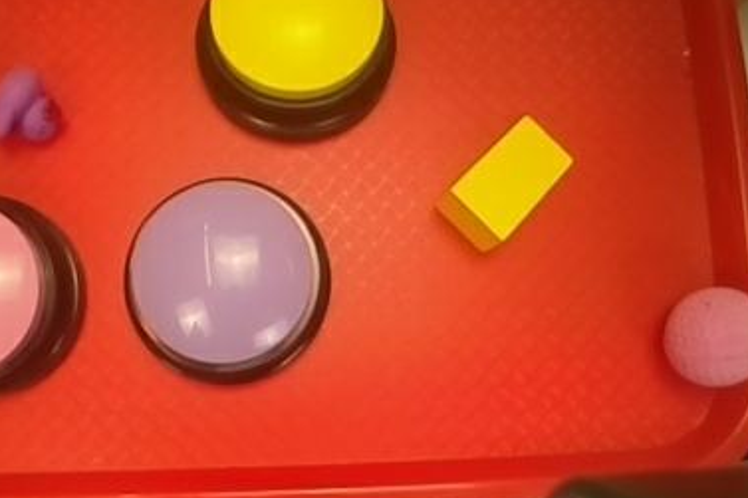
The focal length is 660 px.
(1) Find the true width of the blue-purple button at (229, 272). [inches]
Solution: Approximately 2.9 in.
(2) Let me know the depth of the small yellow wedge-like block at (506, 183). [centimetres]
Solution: The depth is 26.4 cm.
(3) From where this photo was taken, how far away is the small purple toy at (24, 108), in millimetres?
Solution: About 267 mm from the camera.
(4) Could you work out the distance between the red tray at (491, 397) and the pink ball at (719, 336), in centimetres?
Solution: 9.3 cm
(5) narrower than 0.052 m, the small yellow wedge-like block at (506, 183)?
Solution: Yes.
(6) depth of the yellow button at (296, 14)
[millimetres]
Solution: Close to 251 mm.
